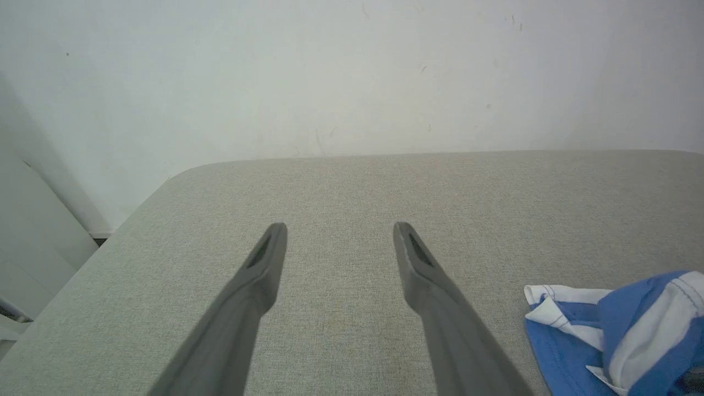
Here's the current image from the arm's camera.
Of pixel <127, 331> and pixel <480, 176>, which sits deeper in the scene? -> pixel <480, 176>
what is distance of pixel <378, 262> to the camera
Round it. -> about 0.29 m
Which one's nearer, pixel <553, 307> or pixel <444, 92>? -> pixel <553, 307>
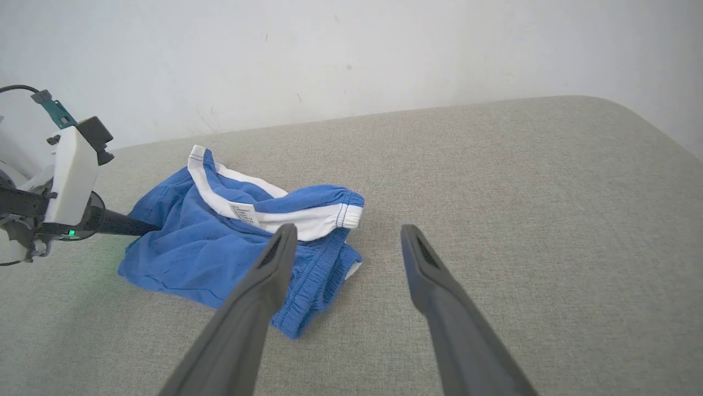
Of pixel <508, 123> and pixel <158, 210>, which sits deeper in the scene? -> pixel <508, 123>
what is distance of pixel <118, 206> to the camera
Round it. -> about 0.37 m
Which one's nearer, pixel <118, 356> or pixel <609, 349>? -> pixel <609, 349>
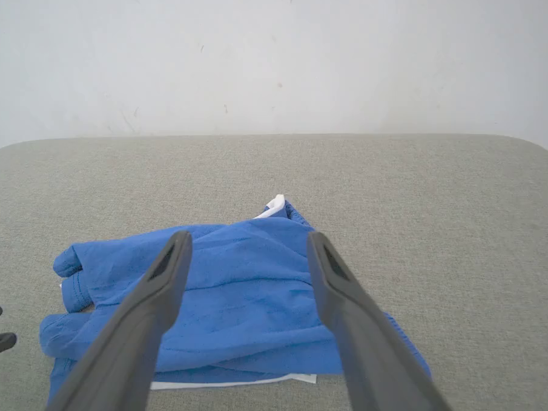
Of pixel <79, 82> and pixel <388, 264>, which sits deeper in the scene? -> pixel <79, 82>
what is distance of pixel <325, 344> to the camera
Round it. -> about 0.21 m
Which one's nearer, pixel <303, 300> or pixel <525, 194>? -> pixel <303, 300>
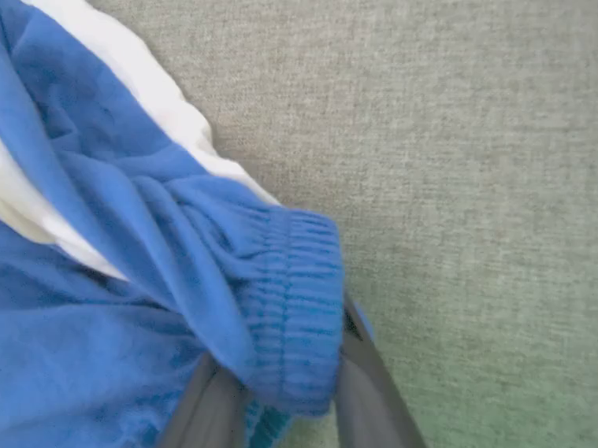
Of pixel <55, 338> and pixel <204, 405>, which sits deeper in the scene? -> pixel <55, 338>
what is distance of pixel <302, 168> to the camera
Round it. -> about 0.12 m
Which one's nearer, pixel <325, 395> or pixel <443, 379>? -> pixel <325, 395>
